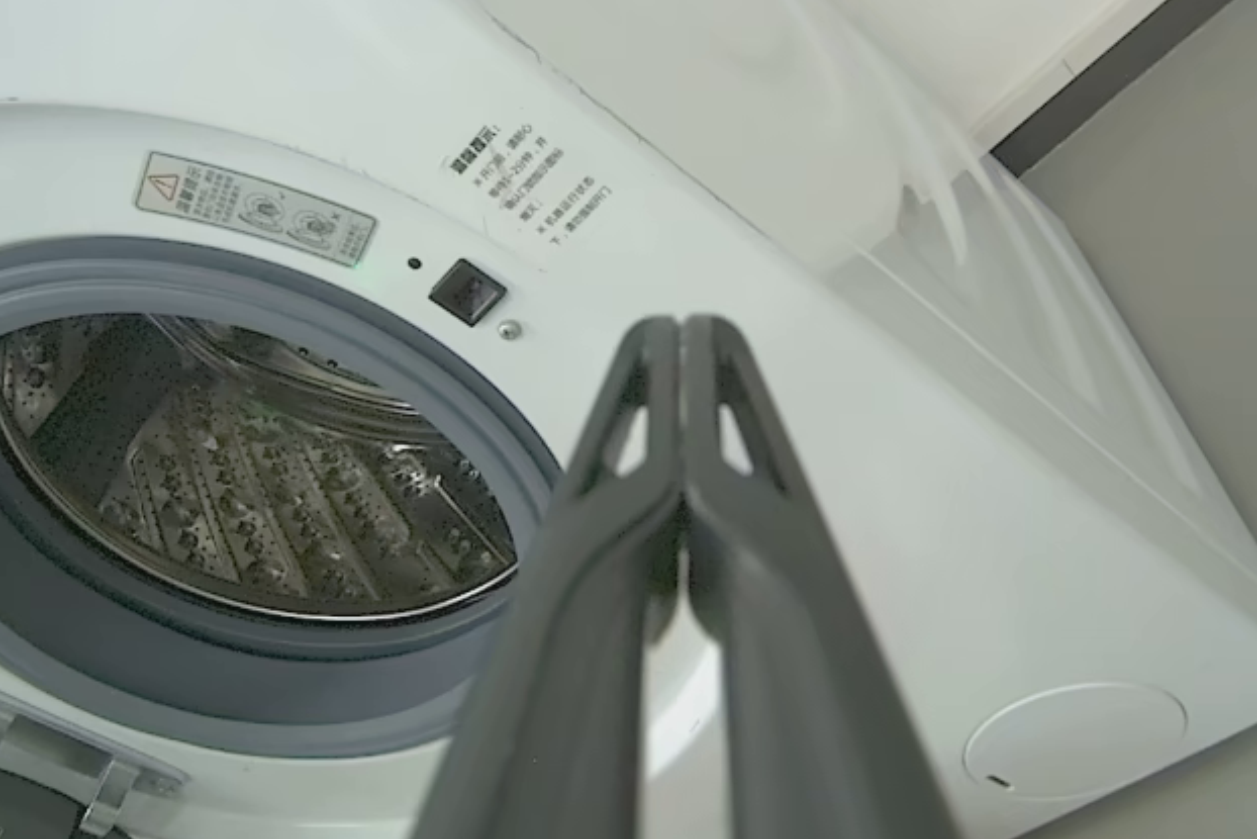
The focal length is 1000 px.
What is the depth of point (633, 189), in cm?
33.4
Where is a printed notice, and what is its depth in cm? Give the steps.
Position in the image: (241, 203)
Endpoints: (141, 177), (369, 240)
Size in the image = √((369 − 141)² + (240 − 177)²) = 237 px
Real size ≈ 8.3 cm
Depth = focal length × real size ÷ size in the image = 1000 × 8.3 ÷ 237 = 35.0 cm
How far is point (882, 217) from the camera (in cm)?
47.8
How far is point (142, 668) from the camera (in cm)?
55.6
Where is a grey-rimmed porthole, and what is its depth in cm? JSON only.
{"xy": [205, 486], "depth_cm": 79.0}
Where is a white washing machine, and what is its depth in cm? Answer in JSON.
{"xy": [98, 91], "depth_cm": 31.8}
